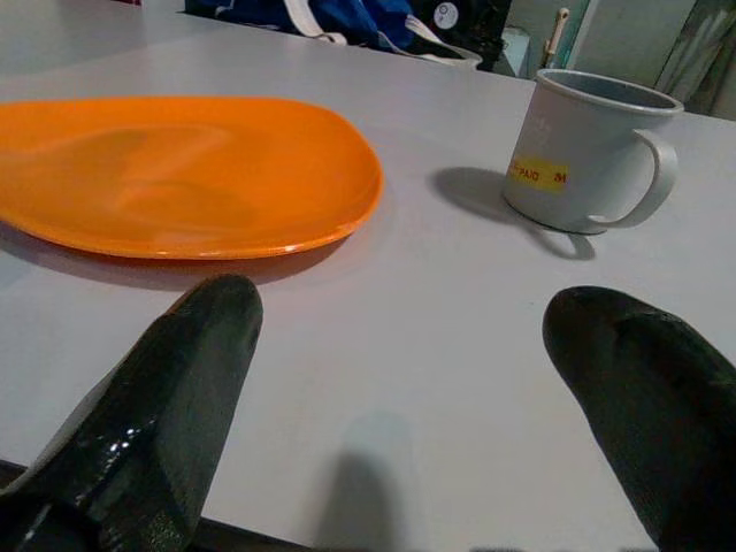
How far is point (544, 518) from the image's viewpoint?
13.2cm

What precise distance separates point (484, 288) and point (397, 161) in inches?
6.04

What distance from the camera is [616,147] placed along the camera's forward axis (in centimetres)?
25.5

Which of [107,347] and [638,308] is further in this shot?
[107,347]

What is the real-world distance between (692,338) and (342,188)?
225 mm

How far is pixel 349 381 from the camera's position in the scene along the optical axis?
0.164 meters

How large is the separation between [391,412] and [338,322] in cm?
4.7

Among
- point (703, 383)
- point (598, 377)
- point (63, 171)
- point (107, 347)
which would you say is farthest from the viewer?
point (63, 171)

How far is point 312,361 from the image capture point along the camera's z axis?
16.9cm

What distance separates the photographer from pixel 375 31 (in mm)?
823

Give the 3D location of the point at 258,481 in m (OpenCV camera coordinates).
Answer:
(-0.031, 0.058, 0.129)

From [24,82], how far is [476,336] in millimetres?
400

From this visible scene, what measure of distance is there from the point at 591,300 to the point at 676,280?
0.688 feet

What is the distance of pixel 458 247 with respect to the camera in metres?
0.253

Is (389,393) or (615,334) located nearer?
(615,334)

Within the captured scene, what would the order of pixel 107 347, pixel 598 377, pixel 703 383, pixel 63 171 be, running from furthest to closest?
pixel 63 171 > pixel 107 347 > pixel 598 377 > pixel 703 383

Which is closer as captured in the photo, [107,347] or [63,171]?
[107,347]

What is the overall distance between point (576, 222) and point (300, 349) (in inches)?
7.73

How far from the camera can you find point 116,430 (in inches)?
2.20

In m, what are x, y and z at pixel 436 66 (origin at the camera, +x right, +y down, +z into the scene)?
(0.102, -0.306, 0.698)

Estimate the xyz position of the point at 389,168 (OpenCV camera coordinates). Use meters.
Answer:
(0.015, -0.073, 0.333)

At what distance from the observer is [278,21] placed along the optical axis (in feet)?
2.665

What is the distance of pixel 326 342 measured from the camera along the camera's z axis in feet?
0.585
